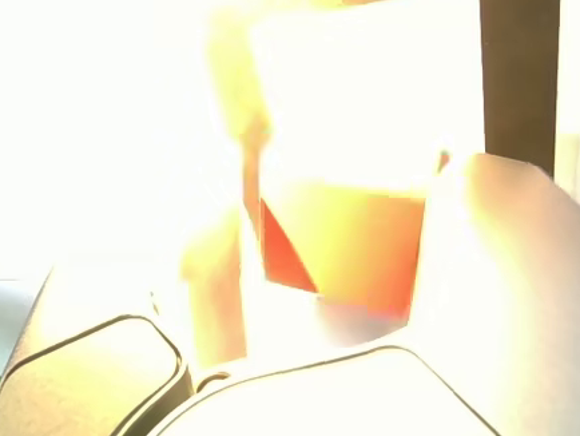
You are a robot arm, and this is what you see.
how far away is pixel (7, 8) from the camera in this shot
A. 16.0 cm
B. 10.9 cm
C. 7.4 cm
A
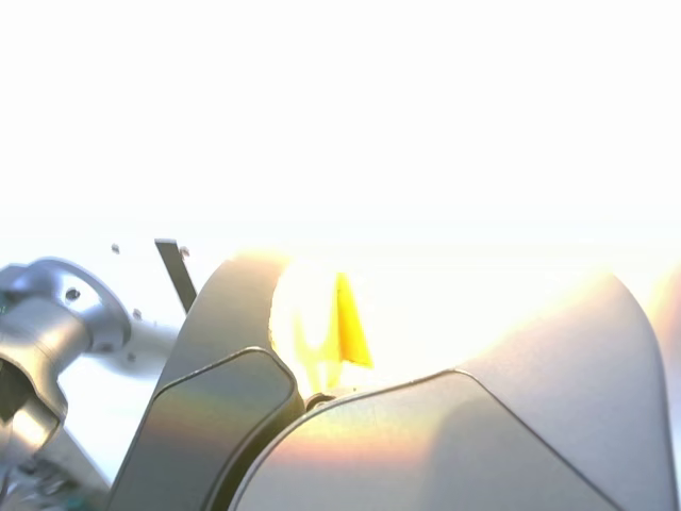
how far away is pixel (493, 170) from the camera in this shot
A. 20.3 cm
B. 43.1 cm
A
